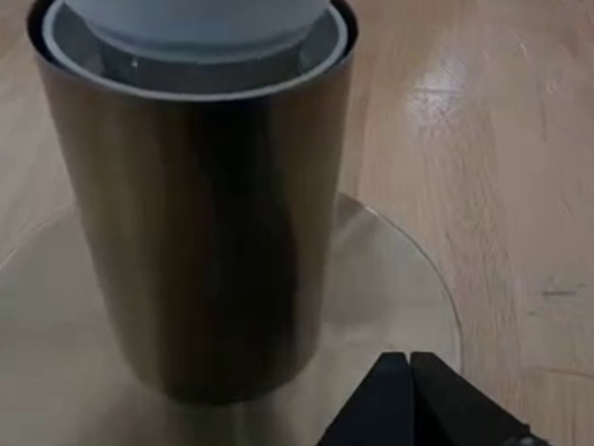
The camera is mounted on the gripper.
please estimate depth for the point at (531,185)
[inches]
Looks like 9 inches.
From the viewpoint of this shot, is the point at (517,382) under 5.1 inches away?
no
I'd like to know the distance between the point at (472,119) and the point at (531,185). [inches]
It comes to 2 inches.
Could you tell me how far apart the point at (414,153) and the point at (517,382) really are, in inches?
I'd say 4 inches.
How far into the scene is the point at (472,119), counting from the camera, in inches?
10 inches or so.
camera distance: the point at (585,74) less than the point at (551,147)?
no
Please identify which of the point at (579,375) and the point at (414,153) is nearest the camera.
The point at (579,375) is closest.
